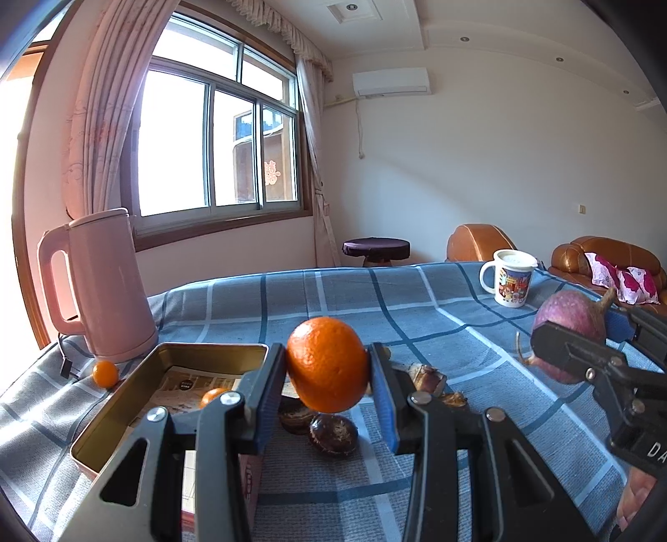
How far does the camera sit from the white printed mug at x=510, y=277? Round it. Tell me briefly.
I'd say 0.39 metres.
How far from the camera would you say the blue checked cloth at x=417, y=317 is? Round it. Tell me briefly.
It's about 0.41 metres away.
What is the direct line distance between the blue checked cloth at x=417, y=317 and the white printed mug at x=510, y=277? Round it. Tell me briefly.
Roughly 0.21 metres.
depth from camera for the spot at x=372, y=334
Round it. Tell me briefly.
Maybe 0.37 metres.
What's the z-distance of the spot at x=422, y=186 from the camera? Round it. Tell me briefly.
I'd say 2.27 metres.
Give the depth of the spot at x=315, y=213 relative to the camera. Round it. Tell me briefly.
Close to 2.46 metres.
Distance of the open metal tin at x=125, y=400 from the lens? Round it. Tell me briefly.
It's 0.18 metres away.
